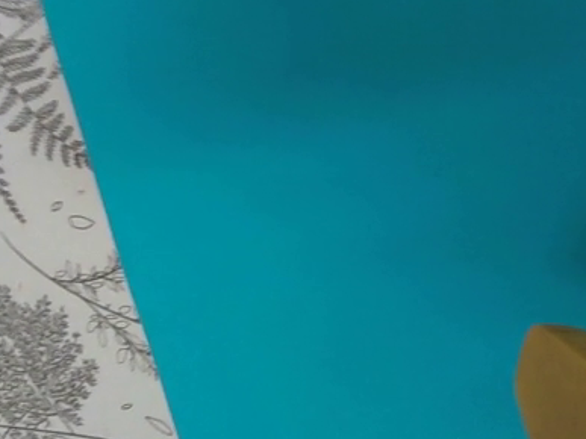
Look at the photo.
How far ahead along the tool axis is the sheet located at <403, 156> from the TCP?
Approx. 0.035 m.

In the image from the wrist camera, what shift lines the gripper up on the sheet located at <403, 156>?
Move the gripper 0.029 m right and 0.017 m up.

